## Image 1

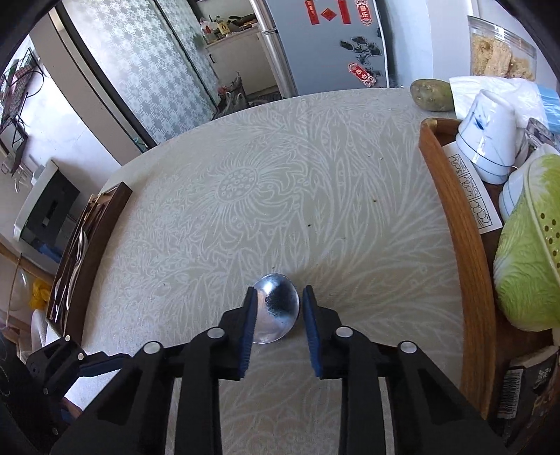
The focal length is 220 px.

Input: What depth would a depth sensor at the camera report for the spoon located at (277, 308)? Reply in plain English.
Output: The range from the camera to the spoon located at (277, 308) is 4.4 inches.
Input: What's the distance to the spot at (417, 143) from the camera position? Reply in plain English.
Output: The spot at (417, 143) is at a depth of 6.7 inches.
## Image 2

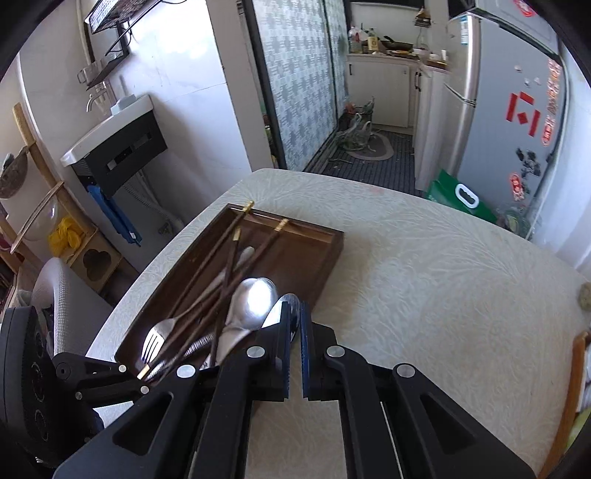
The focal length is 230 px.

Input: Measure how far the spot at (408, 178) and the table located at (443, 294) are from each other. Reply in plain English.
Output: distance from the spot at (408, 178) to the table located at (443, 294) is roughly 51.2 inches
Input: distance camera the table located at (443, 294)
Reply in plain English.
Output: From the viewpoint of this photo, the table located at (443, 294) is 8.6 inches away.
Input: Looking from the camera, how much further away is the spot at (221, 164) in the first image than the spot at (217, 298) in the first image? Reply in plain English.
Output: Along the depth axis, the spot at (221, 164) in the first image lies beyond the spot at (217, 298) in the first image by 3.7 inches.
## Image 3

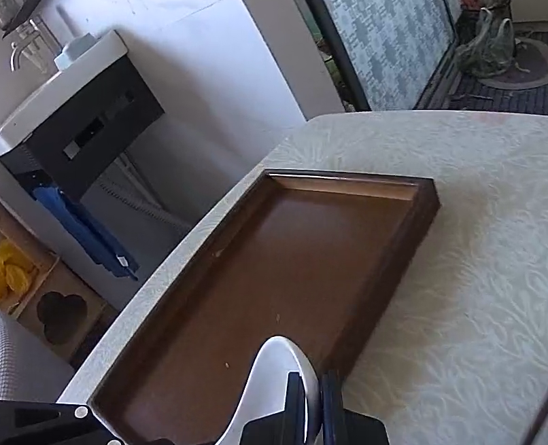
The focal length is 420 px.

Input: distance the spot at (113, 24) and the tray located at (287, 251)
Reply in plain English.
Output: The distance separating the spot at (113, 24) and the tray located at (287, 251) is roughly 32.2 inches.
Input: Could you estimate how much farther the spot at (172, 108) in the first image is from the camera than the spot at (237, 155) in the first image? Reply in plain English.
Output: From the viewpoint, the spot at (172, 108) in the first image is farther than the spot at (237, 155) in the first image by approximately 30.3 inches.
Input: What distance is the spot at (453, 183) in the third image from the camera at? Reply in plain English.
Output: The estimated depth of the spot at (453, 183) in the third image from the camera is 12.8 inches.
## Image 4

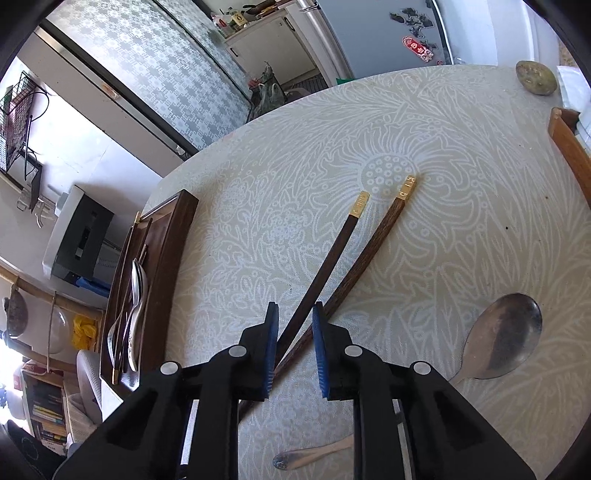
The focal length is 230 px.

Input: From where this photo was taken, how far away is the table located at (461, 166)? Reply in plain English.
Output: The table located at (461, 166) appears at a camera distance of 5.0 inches.
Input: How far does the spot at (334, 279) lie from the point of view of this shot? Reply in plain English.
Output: The distance from the camera to the spot at (334, 279) is 5.7 inches.
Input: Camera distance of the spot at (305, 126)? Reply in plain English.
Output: Measured from the camera, the spot at (305, 126) is 9.4 inches away.
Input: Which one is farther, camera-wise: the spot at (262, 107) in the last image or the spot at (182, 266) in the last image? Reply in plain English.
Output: Ranking the spot at (262, 107) in the last image and the spot at (182, 266) in the last image by depth, the farther comes out as the spot at (262, 107) in the last image.
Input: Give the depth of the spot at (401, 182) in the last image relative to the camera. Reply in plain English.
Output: From where the picture was taken, the spot at (401, 182) in the last image is about 5.9 inches away.
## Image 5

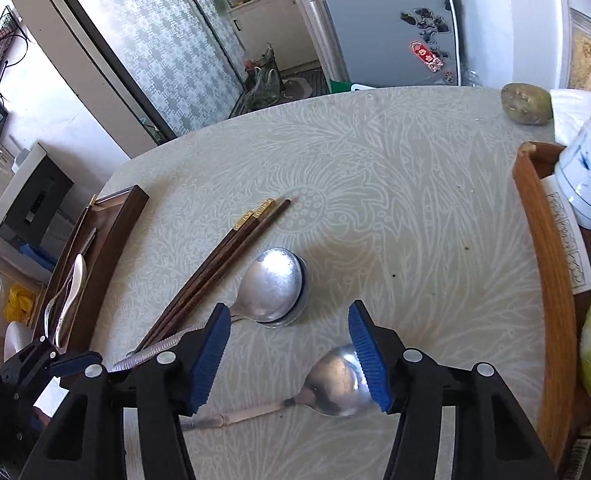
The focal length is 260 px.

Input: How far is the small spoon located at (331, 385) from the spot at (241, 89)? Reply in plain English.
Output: The actual distance between the small spoon located at (331, 385) and the spot at (241, 89) is close to 74.1 inches.
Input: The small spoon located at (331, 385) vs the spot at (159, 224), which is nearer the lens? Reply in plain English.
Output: Depth-wise, of the small spoon located at (331, 385) and the spot at (159, 224), the nearer is the small spoon located at (331, 385).
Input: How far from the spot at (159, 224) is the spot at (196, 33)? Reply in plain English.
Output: The actual distance between the spot at (196, 33) and the spot at (159, 224) is close to 58.1 inches.
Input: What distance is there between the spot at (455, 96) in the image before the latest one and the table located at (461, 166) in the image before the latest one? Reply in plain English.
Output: Taking depth into account, the spot at (455, 96) in the image before the latest one and the table located at (461, 166) in the image before the latest one are 4.4 inches apart.
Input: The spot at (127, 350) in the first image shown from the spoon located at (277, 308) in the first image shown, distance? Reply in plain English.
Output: The straight-line distance between the spot at (127, 350) in the first image shown and the spoon located at (277, 308) in the first image shown is 6.7 inches.
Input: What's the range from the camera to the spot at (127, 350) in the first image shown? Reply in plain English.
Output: The distance between the lens and the spot at (127, 350) in the first image shown is 5.9 inches.
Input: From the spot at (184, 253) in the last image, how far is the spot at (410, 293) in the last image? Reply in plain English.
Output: In the real scene, the spot at (184, 253) in the last image and the spot at (410, 293) in the last image are separated by 7.8 inches, point to point.
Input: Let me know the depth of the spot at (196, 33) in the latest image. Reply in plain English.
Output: The distance from the camera to the spot at (196, 33) in the latest image is 42.0 inches.
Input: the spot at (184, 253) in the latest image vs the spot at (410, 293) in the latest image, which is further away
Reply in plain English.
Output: Comparing the spot at (410, 293) in the latest image and the spot at (184, 253) in the latest image, the more distant object is the spot at (184, 253) in the latest image.
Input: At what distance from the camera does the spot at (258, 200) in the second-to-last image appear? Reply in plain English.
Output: The z-distance from the camera to the spot at (258, 200) in the second-to-last image is 8.5 inches.
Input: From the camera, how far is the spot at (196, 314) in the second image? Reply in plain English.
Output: The camera is separated from the spot at (196, 314) in the second image by 8.9 inches.
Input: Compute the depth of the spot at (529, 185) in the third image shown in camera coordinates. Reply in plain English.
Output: Seen from the camera, the spot at (529, 185) in the third image shown lies at a depth of 11.3 inches.
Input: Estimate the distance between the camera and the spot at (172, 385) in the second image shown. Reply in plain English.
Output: From where the picture was taken, the spot at (172, 385) in the second image shown is about 2.2 inches away.
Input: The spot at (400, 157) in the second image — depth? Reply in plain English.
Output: Seen from the camera, the spot at (400, 157) in the second image lies at a depth of 57.5 inches.
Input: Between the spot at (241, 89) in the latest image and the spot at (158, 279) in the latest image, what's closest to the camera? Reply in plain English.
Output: Out of the spot at (241, 89) in the latest image and the spot at (158, 279) in the latest image, closest to the camera is the spot at (158, 279) in the latest image.
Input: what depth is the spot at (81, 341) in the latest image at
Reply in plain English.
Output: The z-distance from the camera to the spot at (81, 341) in the latest image is 8.1 inches.
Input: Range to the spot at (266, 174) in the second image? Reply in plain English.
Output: Along the camera's viewing axis, the spot at (266, 174) in the second image is 16.5 inches out.
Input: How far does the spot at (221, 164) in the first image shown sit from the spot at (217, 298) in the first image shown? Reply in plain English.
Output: A string stretched from the spot at (217, 298) in the first image shown to the spot at (221, 164) in the first image shown would measure 6.5 inches.
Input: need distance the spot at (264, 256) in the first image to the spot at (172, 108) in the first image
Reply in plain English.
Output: In the real scene, the spot at (264, 256) in the first image and the spot at (172, 108) in the first image are separated by 52.2 inches, point to point.
